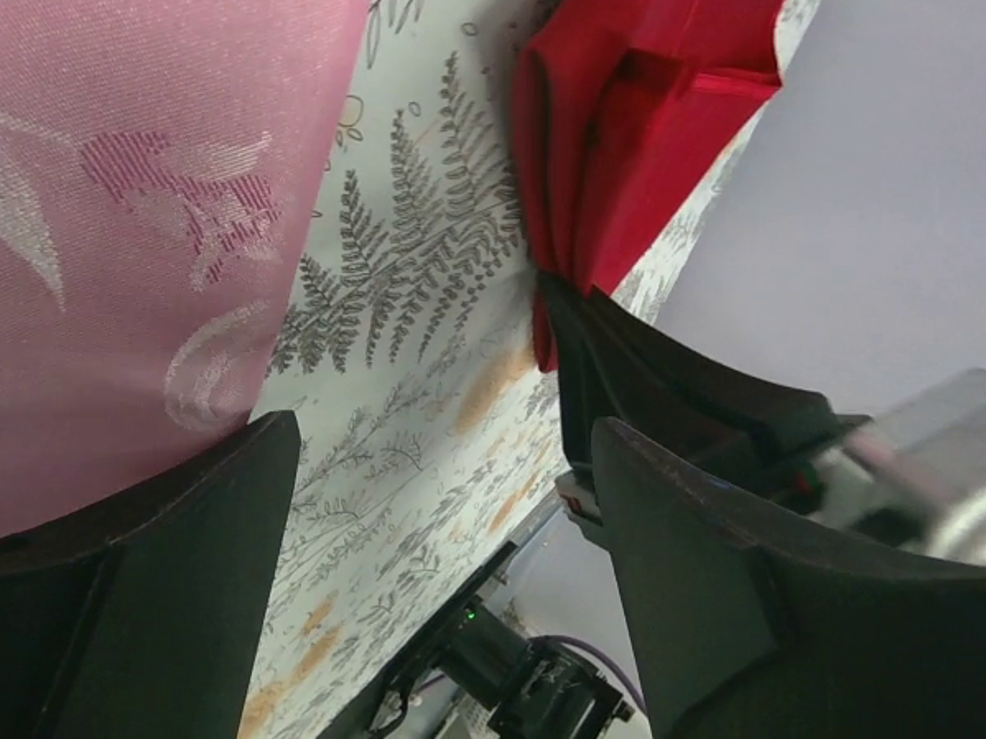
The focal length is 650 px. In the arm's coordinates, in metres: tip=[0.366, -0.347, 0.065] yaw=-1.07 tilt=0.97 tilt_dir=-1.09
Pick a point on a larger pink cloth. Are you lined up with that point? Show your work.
Larger pink cloth: pixel (137, 101)
Going straight down, the gripper lands at: (313, 351)
Error right in the image ≈ -0.023 m
Error up in the image ≈ 0.082 m
Image right, in the arm's axes = (cos(yaw), sin(yaw)) = (cos(-1.07), sin(-1.07)) = (0.480, -0.877)
Image up, in the arm's axes = (-sin(yaw), cos(yaw)) = (0.877, 0.480)
Move = error right × image right + error up × image up = -0.023 × (0.480, -0.877) + 0.082 × (0.877, 0.480) = (0.061, 0.060) m
Target = tip + move = (0.366, -0.347) + (0.061, 0.060) = (0.427, -0.287) m
Distance to move = √(0.061² + 0.060²) = 0.086 m
Lined up (within 0.02 m)? 0.086 ≥ 0.02, so no
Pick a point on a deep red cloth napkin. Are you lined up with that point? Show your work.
Deep red cloth napkin: pixel (649, 68)
Going straight down, the gripper lands at: (313, 351)
Error right in the image ≈ 0.097 m
Error up in the image ≈ 0.044 m
Image right, in the arm's axes = (cos(yaw), sin(yaw)) = (cos(-1.07), sin(-1.07)) = (0.480, -0.877)
Image up, in the arm's axes = (-sin(yaw), cos(yaw)) = (0.877, 0.480)
Move = error right × image right + error up × image up = 0.097 × (0.480, -0.877) + 0.044 × (0.877, 0.480) = (0.085, -0.064) m
Target = tip + move = (0.366, -0.347) + (0.085, -0.064) = (0.451, -0.411) m
Distance to move = √(0.085² + (-0.064)²) = 0.106 m
Lined up (within 0.02 m)? 0.106 ≥ 0.02, so no
